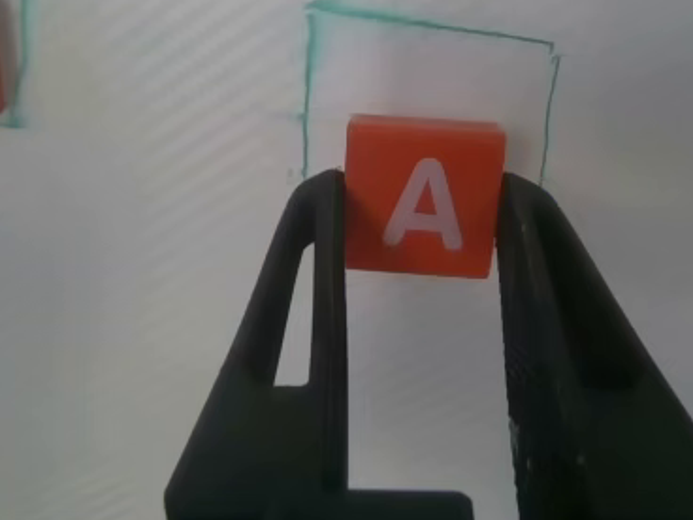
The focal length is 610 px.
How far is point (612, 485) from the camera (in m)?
0.063
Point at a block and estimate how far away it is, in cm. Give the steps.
Location: (426, 198)
Endpoints: (417, 273), (427, 119)
Size in pixels = sqrt((427 - 417)^2 + (273 - 119)^2) = 154 px
True size ≈ 2.9 cm
Depth = focal length * true size / size in pixels = 610 * 2.9 / 154 = 11.5 cm
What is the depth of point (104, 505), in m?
0.191
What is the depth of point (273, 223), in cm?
15.5
